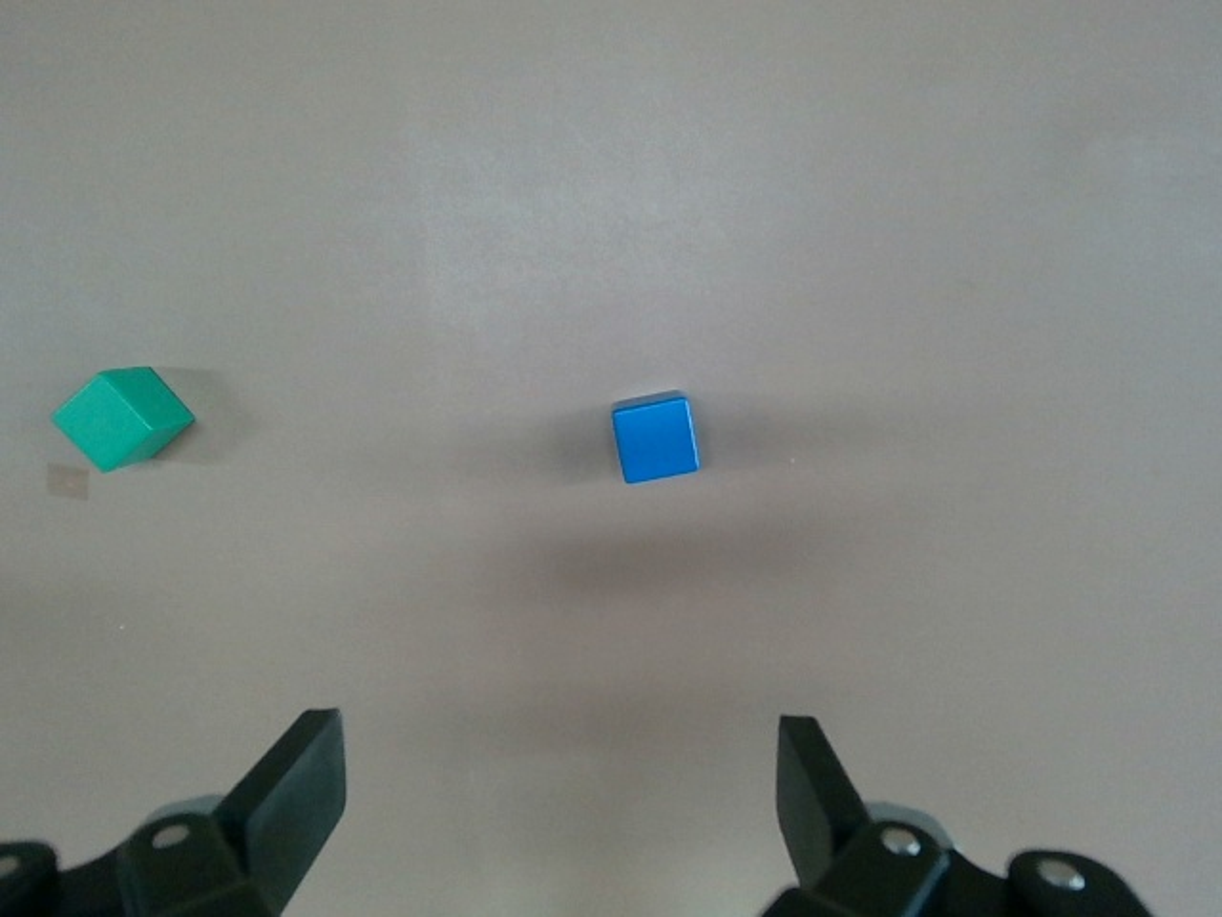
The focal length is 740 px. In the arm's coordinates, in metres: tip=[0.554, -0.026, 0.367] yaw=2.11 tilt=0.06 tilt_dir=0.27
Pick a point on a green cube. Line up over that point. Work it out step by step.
Green cube: pixel (125, 415)
Spot straight below the gripper: (603, 456)
Offset right in the image ≈ -0.309 m
Offset up in the image ≈ 0.039 m
Image right, in the arm's axes = (cos(yaw), sin(yaw)) = (cos(2.11), sin(2.11)) = (-0.513, 0.858)
Image up, in the arm's axes = (-sin(yaw), cos(yaw)) = (-0.858, -0.513)
Move = offset right × image right + offset up × image up = -0.309 × (-0.513, 0.858) + 0.039 × (-0.858, -0.513) = (0.125, -0.285) m
Target = tip + move = (0.554, -0.026) + (0.125, -0.285) = (0.679, -0.311) m
Distance to move = √(0.125² + (-0.285)²) = 0.311 m
Already lined up (within 0.02 m)? 0.311 ≥ 0.02, so no
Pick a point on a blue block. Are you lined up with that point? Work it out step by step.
Blue block: pixel (655, 428)
Spot straight below the gripper: (603, 456)
Offset right in the image ≈ 0.035 m
Offset up in the image ≈ 0.026 m
Image right, in the arm's axes = (cos(yaw), sin(yaw)) = (cos(2.11), sin(2.11)) = (-0.513, 0.858)
Image up, in the arm's axes = (-sin(yaw), cos(yaw)) = (-0.858, -0.513)
Move = offset right × image right + offset up × image up = 0.035 × (-0.513, 0.858) + 0.026 × (-0.858, -0.513) = (-0.040, 0.017) m
Target = tip + move = (0.554, -0.026) + (-0.040, 0.017) = (0.514, -0.009) m
Distance to move = √((-0.040)² + 0.017²) = 0.043 m
Lined up (within 0.02 m)? 0.043 ≥ 0.02, so no
